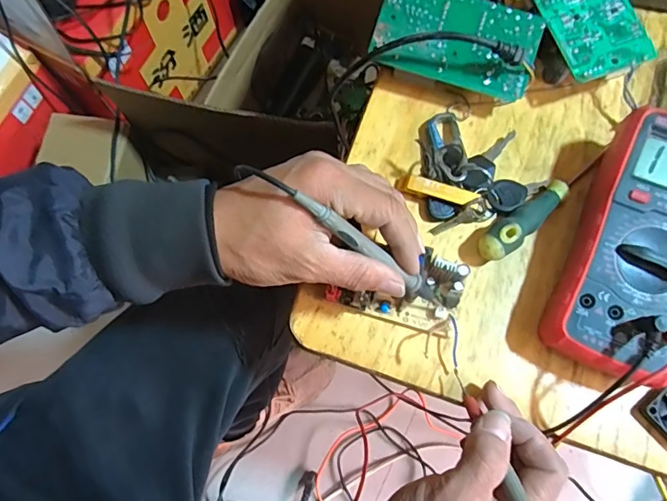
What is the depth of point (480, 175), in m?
0.350
